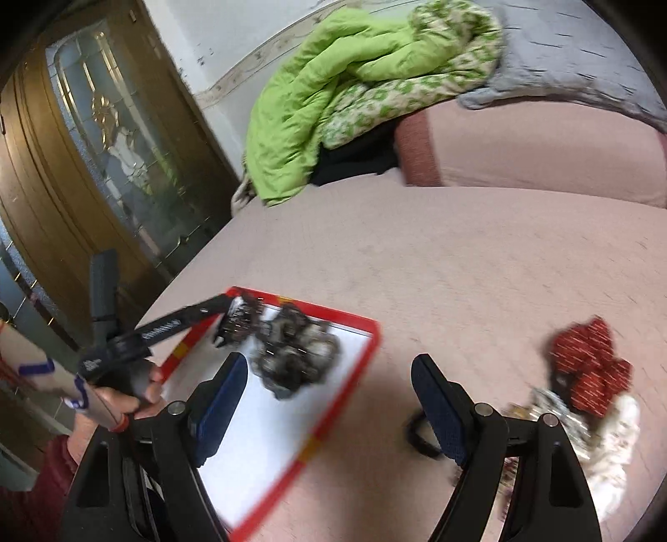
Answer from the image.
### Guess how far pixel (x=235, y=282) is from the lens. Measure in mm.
I'd estimate 467 millimetres.

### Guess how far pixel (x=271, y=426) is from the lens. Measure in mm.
I'd estimate 221 millimetres.

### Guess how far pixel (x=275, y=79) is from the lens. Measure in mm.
I'd estimate 592 millimetres.

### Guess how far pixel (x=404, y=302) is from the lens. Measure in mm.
I'd estimate 288 millimetres.

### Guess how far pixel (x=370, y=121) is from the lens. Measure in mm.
I'd estimate 491 millimetres.

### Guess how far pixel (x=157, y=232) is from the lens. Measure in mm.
I'd estimate 854 millimetres.

